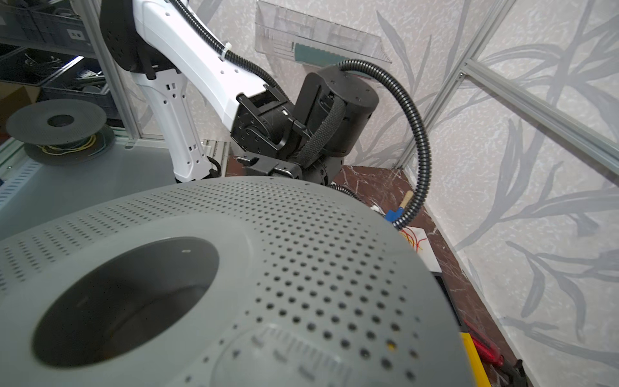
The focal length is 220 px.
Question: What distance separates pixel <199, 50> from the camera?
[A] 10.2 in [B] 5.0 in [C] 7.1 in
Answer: [A] 10.2 in

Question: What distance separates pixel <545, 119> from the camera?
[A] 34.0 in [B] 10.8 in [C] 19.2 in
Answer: [C] 19.2 in

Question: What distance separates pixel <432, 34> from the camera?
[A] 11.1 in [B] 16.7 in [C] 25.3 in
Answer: [C] 25.3 in

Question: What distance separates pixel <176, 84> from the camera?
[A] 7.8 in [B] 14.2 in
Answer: [B] 14.2 in

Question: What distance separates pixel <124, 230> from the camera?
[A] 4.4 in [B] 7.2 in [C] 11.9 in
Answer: [A] 4.4 in

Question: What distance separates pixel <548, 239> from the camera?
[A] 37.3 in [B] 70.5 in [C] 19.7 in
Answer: [C] 19.7 in

